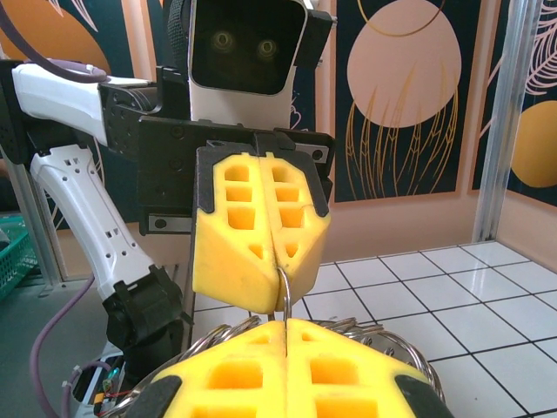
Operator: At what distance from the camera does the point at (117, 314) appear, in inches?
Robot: 16.1 in
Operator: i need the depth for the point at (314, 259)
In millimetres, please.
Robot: 127 mm
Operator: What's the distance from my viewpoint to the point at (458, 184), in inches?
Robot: 32.7 in
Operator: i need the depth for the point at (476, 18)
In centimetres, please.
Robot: 70.9 cm
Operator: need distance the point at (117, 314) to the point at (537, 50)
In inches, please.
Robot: 35.6 in
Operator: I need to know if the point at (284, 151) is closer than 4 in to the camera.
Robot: no
